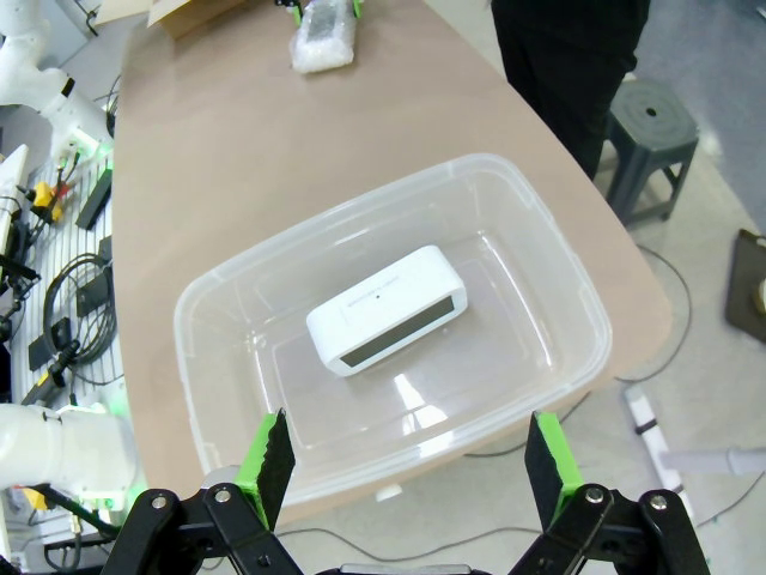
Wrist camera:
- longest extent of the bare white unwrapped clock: 13.3 cm
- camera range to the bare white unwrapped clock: 35.2 cm
